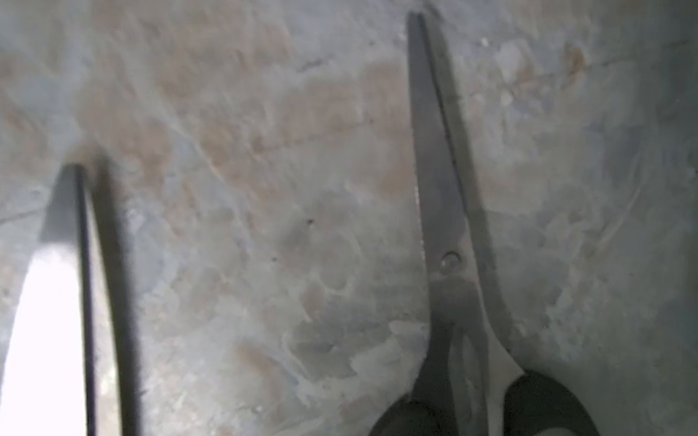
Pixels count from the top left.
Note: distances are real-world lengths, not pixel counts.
| the spot at pixel (422, 102)–the spot at pixel (568, 151) distance | 0.032 meters |
| Distance (the spot at pixel (272, 407), the spot at pixel (475, 364)) | 0.044 meters |
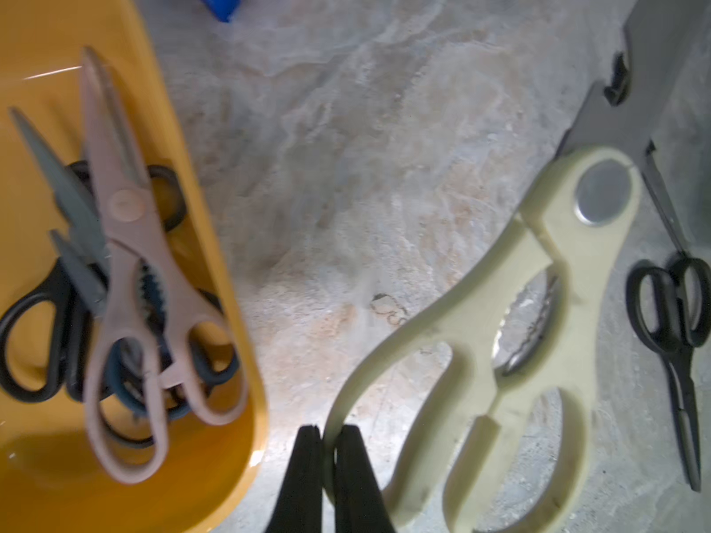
| the spot at pixel (646, 324)–the spot at pixel (303, 345) distance | 0.276 meters |
| Distance (the spot at pixel (668, 437), the spot at pixel (242, 103)) | 0.403 meters |
